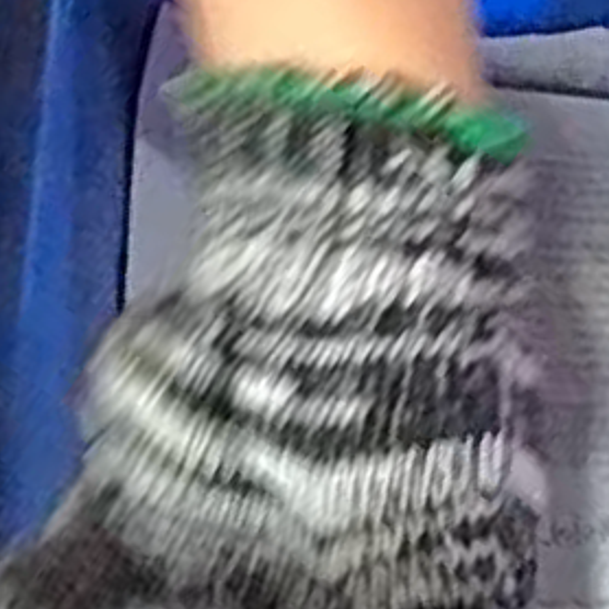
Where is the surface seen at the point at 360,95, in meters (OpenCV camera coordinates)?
(0.010, -0.037, 0.258)

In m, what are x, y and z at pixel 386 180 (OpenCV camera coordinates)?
(0.014, -0.022, 0.255)

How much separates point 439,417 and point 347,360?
18 mm

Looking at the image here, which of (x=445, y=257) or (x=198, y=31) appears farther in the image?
(x=198, y=31)

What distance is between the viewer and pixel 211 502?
10.12 inches

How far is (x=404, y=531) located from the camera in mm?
233

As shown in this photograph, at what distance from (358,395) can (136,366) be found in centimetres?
4.8

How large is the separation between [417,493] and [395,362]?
0.022 meters

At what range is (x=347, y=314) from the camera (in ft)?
0.811

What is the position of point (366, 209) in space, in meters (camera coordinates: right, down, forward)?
(0.011, -0.017, 0.255)

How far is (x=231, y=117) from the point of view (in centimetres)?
26.8

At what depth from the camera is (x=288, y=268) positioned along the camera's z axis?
259 mm

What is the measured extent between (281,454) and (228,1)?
8.5cm

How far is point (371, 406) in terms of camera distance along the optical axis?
0.239 metres

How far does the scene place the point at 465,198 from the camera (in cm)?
25.5

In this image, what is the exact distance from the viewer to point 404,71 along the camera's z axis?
0.858 ft

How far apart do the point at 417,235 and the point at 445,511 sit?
0.048m

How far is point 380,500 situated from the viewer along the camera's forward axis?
23.6cm

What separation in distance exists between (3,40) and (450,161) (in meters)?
0.165
